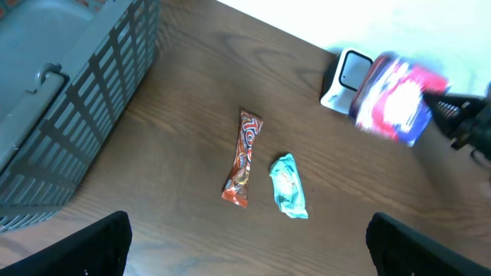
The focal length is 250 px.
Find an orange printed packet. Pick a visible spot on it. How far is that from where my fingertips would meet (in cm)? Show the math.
Where the fingertips would meet: pixel (244, 226), depth ≈ 9.5 cm
Orange printed packet: pixel (234, 194), depth ≈ 45.2 cm
Ahead = object depth - fingertip depth = 45.2 - 9.5 = 35.7 cm
Right of the fingertips ≈ -2.2 cm
Down from the fingertips ≈ 6.8 cm
Total distance = √(ahead² + right² + down²) = √(35.7² + (-2.2)² + 6.8²) = 36.4 cm
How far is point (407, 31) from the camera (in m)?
0.544
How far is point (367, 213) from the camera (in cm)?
53.0
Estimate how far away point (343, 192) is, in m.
0.530
